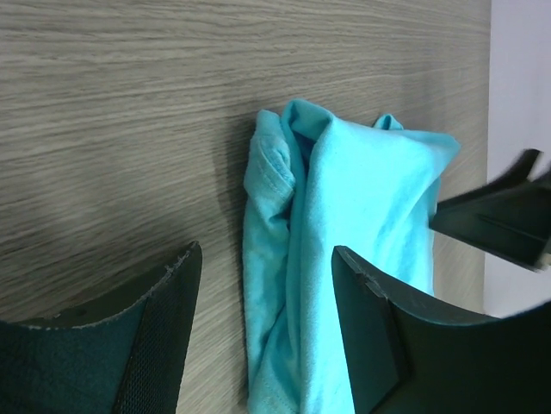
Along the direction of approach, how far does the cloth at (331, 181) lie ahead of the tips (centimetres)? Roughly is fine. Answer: roughly 3 centimetres
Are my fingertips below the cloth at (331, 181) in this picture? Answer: yes
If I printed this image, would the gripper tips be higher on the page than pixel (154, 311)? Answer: yes
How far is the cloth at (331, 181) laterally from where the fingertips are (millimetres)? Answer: right 31 millimetres
